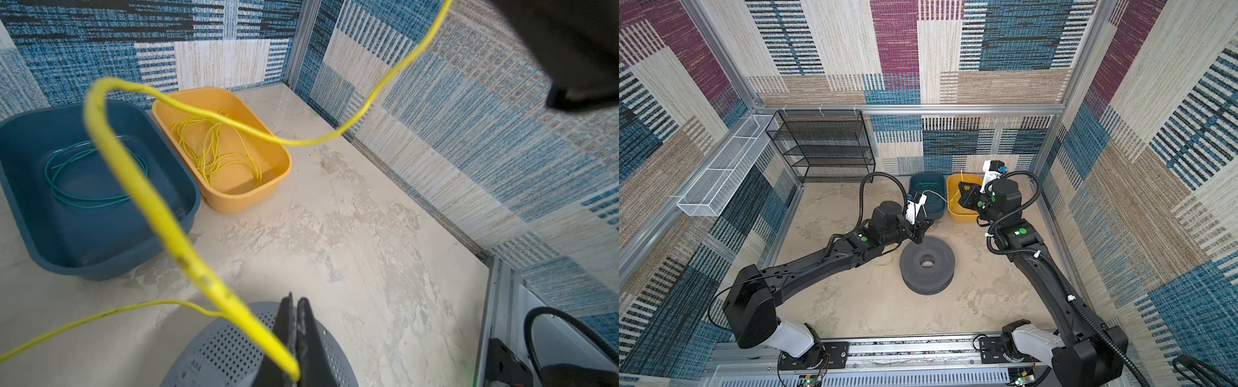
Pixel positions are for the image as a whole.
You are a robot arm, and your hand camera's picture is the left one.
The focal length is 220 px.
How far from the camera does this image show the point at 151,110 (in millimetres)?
467

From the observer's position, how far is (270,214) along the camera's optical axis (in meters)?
0.39

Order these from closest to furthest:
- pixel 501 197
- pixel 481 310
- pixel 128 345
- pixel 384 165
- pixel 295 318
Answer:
pixel 295 318
pixel 128 345
pixel 481 310
pixel 501 197
pixel 384 165

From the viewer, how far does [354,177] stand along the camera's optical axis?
0.53 meters

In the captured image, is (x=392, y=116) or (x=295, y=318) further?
(x=392, y=116)

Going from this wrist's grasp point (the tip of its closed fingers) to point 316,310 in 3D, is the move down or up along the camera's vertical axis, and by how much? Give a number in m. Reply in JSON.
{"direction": "down", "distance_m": 0.121}

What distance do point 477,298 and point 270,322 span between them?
1.471ft

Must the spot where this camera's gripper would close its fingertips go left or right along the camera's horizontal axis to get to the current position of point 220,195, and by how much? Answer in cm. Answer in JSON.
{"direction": "left", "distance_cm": 10.7}

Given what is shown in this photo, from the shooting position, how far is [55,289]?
0.25 m

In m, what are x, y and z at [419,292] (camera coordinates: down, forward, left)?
(0.182, 0.399, -0.227)

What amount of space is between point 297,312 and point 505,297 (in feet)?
2.00

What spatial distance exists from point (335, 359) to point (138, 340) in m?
0.22

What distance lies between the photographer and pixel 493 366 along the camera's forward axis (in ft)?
1.16

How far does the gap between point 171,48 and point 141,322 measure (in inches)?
17.67

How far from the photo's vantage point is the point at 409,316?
366 mm

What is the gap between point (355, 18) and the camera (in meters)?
0.53

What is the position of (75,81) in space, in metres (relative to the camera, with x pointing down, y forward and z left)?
(-0.163, 0.361, 0.370)

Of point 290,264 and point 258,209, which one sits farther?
point 258,209

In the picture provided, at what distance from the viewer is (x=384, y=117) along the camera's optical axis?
57.7 centimetres

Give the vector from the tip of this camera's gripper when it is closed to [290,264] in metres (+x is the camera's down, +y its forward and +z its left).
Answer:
(0.067, 0.256, 0.010)

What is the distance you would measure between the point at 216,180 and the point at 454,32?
1.722ft

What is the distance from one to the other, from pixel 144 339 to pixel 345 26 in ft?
2.27

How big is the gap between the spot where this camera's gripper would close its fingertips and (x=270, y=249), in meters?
0.27

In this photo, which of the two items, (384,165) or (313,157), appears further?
(384,165)

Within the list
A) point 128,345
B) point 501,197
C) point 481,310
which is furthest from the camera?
point 501,197

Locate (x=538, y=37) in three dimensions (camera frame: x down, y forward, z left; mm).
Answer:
(-53, 82, -91)

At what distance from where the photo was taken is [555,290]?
48.1 cm
